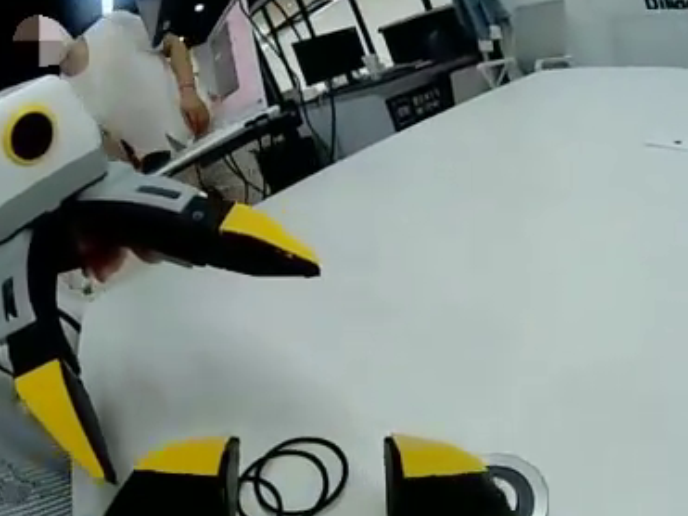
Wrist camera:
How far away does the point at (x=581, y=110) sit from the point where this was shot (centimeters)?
Looks like 49.6 centimeters.
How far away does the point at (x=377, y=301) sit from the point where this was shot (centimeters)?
Looks like 26.3 centimeters.
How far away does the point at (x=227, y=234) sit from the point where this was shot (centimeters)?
Looks like 16.9 centimeters.
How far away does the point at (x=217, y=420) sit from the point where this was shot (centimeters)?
Looks like 20.5 centimeters.
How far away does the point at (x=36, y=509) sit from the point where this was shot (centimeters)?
Looks like 14.2 centimeters.
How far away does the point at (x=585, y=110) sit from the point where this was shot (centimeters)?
Looks like 49.1 centimeters.
